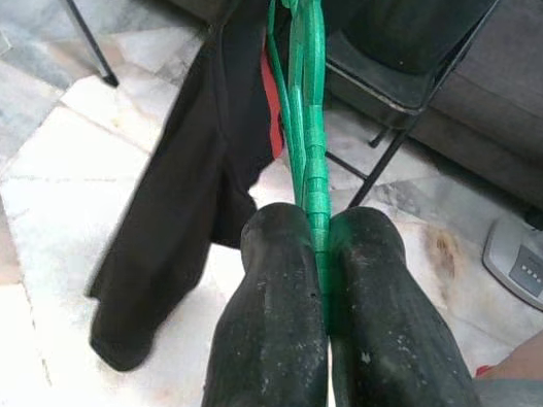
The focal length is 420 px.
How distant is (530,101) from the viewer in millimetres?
1021

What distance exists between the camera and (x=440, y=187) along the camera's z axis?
4.122 feet

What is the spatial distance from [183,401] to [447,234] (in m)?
0.824

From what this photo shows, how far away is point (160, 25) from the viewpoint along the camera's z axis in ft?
3.872

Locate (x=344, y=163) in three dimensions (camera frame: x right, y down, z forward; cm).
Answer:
(16.1, -8.8, 91.1)

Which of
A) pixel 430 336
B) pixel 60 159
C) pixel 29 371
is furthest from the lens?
pixel 60 159

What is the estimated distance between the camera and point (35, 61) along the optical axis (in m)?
0.964

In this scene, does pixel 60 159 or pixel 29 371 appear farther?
pixel 60 159

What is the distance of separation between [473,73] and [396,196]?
1.215 feet

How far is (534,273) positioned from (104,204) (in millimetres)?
1148

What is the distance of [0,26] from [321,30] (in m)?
1.142

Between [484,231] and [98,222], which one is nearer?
[98,222]

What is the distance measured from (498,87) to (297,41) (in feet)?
3.590

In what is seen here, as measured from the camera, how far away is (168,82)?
42.06 inches

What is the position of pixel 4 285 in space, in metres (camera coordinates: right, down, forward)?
(-0.439, 0.136, 0.695)

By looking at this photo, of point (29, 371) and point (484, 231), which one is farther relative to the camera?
point (484, 231)

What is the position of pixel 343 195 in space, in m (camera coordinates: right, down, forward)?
(0.189, -0.021, 1.085)

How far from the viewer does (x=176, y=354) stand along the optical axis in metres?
0.722

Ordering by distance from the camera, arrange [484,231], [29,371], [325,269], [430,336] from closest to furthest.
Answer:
[430,336] → [325,269] → [29,371] → [484,231]

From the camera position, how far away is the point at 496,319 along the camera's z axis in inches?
40.74

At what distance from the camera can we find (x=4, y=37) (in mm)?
972

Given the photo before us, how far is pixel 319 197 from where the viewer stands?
0.329 feet
